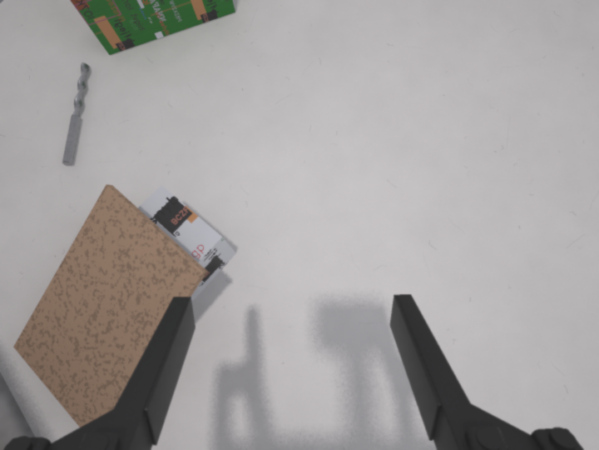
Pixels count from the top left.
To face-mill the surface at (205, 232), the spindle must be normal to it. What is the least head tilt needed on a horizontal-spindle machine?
roughly 90°

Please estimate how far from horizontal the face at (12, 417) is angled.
roughly 90°

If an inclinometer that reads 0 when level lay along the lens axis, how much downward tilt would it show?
roughly 70°

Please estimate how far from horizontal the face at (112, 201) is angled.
roughly 24°

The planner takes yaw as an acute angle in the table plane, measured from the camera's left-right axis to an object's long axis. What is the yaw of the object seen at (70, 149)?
roughly 88°

